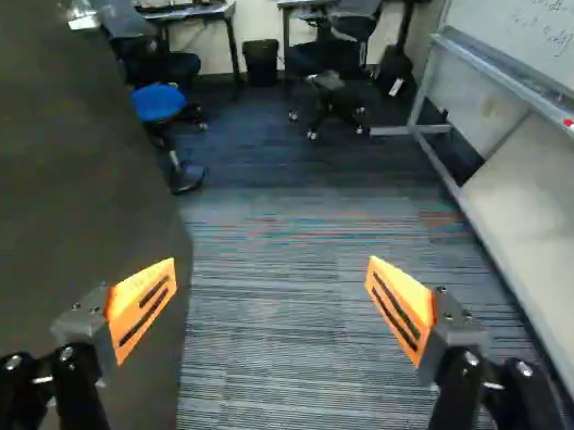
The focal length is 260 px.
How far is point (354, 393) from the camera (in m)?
0.851
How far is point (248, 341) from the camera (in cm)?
99.4
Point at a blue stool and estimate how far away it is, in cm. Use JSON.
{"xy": [159, 102], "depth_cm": 130.3}
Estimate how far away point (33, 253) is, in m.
0.378
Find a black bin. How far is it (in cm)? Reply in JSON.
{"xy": [260, 53], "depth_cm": 260.6}
